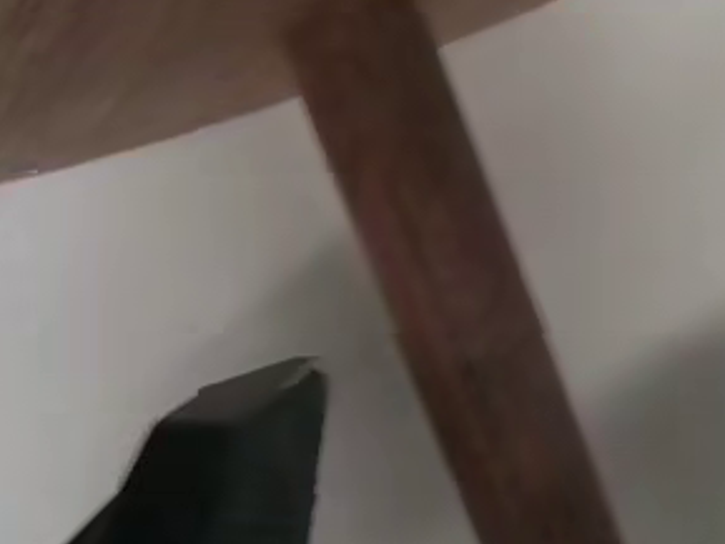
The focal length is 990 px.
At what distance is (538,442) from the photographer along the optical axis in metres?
0.08

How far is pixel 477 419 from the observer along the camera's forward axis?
84 millimetres

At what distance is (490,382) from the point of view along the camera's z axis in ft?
0.28

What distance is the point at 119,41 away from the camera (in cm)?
7.3

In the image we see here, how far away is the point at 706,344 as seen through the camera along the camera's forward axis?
0.13 meters

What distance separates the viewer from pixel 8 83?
75 millimetres

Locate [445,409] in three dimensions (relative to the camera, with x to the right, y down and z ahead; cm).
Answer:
(0.7, 1.2, 8.6)

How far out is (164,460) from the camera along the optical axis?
0.08 meters

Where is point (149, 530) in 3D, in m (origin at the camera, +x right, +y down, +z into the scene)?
(-0.014, 0.018, 0.070)

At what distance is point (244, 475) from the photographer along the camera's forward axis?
0.08 metres

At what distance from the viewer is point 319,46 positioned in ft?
0.28

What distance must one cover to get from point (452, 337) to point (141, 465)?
2.7 cm

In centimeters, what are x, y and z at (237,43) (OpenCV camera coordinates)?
(-1.0, -1.9, 8.5)
